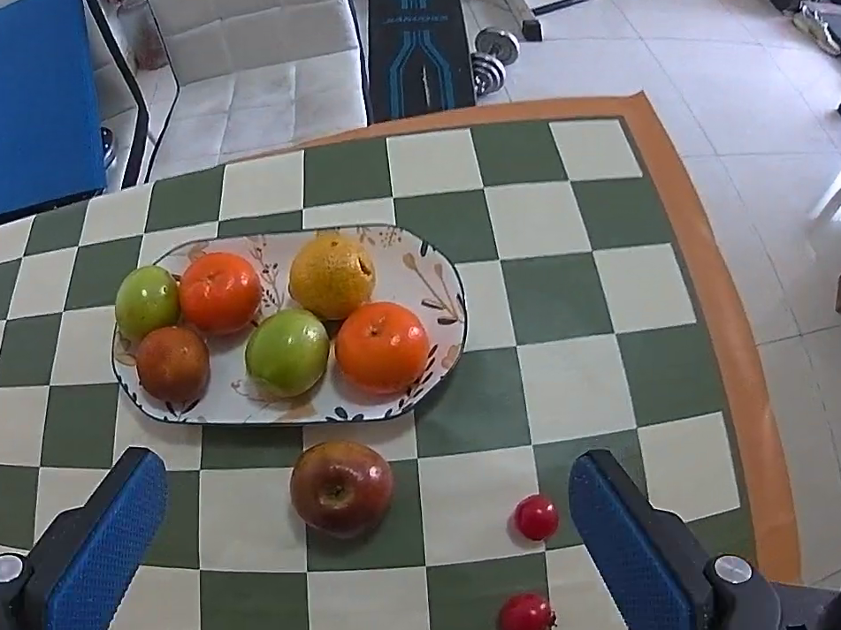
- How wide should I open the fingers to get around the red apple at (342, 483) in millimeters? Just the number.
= 62
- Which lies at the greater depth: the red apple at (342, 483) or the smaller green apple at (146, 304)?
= smaller green apple
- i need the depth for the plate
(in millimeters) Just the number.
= 419
